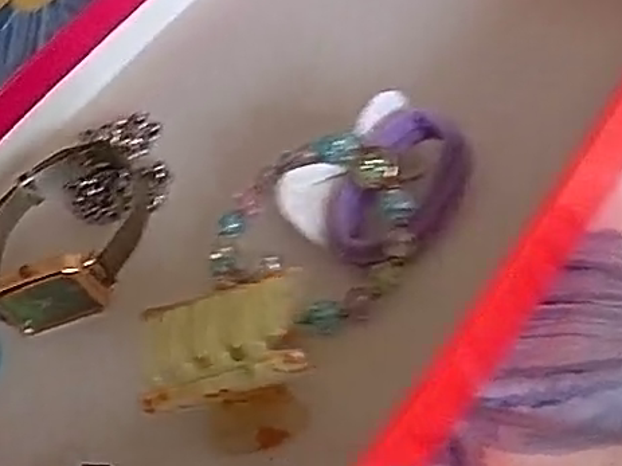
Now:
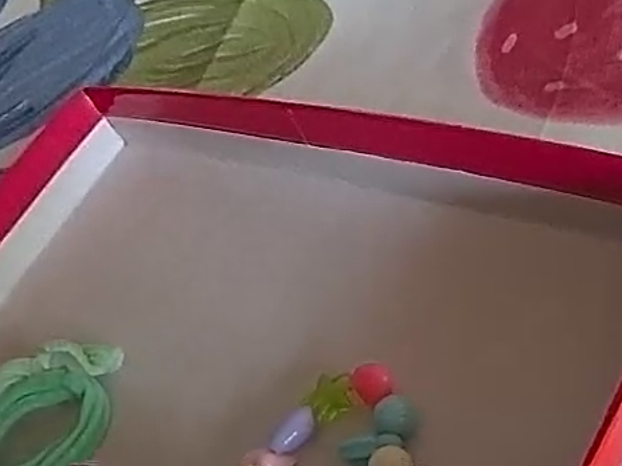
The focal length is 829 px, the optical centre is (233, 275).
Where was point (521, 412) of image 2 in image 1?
[605, 52]
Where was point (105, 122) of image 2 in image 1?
out of view
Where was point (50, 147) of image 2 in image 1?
out of view
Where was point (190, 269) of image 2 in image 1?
out of view
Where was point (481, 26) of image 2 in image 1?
out of view
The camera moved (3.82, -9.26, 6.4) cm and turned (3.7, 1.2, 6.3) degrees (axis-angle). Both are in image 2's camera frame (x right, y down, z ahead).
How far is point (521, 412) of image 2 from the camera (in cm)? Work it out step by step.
Match in image 1: (605, 52)
Lens distortion: too large to triangulate
Depth ≈ 16.6 cm
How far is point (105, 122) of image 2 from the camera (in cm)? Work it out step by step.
Match in image 1: out of view, so can't triangulate
Depth ≈ 29.3 cm
